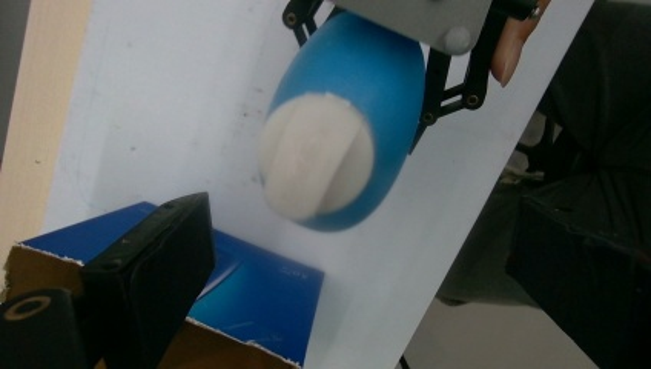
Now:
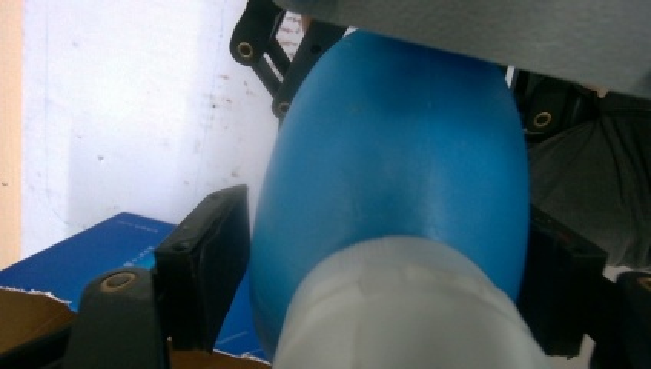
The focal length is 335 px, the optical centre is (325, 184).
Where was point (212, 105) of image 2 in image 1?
[243, 114]
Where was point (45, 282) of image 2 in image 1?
[76, 250]
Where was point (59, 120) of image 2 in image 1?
[101, 110]
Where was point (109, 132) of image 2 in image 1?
[145, 126]
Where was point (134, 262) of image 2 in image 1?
hidden
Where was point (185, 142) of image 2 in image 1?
[213, 144]
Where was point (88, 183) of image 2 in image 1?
[116, 170]
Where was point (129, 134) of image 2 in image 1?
[163, 130]
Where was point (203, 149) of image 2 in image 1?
[229, 153]
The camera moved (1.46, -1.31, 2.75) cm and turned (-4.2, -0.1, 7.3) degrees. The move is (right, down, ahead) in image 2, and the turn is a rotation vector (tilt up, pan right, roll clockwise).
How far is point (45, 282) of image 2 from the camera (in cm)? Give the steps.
Match in image 1: (76, 250)
Lens distortion: small
Without the rotation = (76, 250) rotated by (4.2, 0.1, -7.3) degrees = (89, 255)
Shift in x = 89 - 45 = 44 px
Pixels from centre = 89 - 325 = -236 px
Depth = (focal length * move right - pixels from centre * move ahead) / shift = (335 * 1.46 - (-236) * 2.75) / 44 = (489.1 - (-649)) / 44 = 1138.1 / 44 = 25.9 cm
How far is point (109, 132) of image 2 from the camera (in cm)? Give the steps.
Match in image 1: (145, 126)
Lens distortion: small
Without the rotation = (145, 126) rotated by (4.2, 0.1, -7.3) degrees = (136, 124)
Shift in x = 136 - 109 = 27 px
Pixels from centre = 136 - 325 = -189 px
Depth = (focal length * move right - pixels from centre * move ahead) / shift = (335 * 1.46 - (-189) * 2.75) / 27 = (489.1 - (-519.75)) / 27 = 1008.85 / 27 = 37.4 cm
